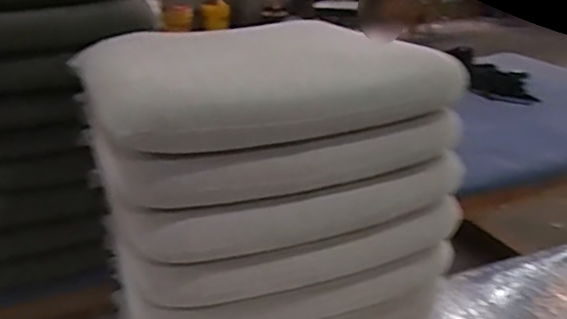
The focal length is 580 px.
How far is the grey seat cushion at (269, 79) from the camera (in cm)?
74.9
